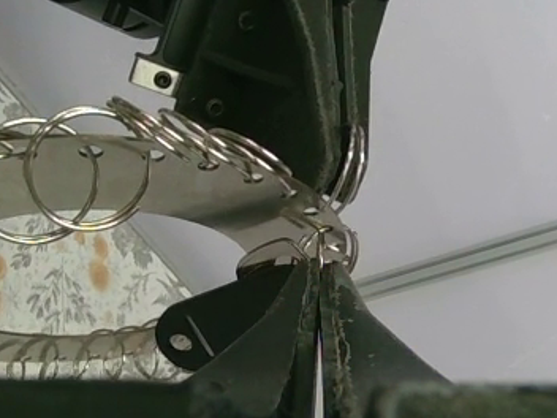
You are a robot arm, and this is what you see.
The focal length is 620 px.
Question: Tell which is farther away: point (x=280, y=79) or point (x=393, y=22). Reply in plain English.
Answer: I think point (x=393, y=22).

Question: Tell which is farther away: point (x=374, y=144) or point (x=200, y=412). Reply in plain English.
Answer: I think point (x=374, y=144).

Question: Tell which is farther away: point (x=21, y=97) or point (x=399, y=374). Reply in plain English.
Answer: I think point (x=21, y=97).

Question: Estimate depth: point (x=239, y=41). Measure in centimetres. Reply in plain English.
Answer: I'd say 19.7 cm.

Question: What's the spatial distance between point (x=399, y=374) and point (x=21, y=97)? Measure in centimetres. Reply in plain English.
Answer: About 79.8 cm.

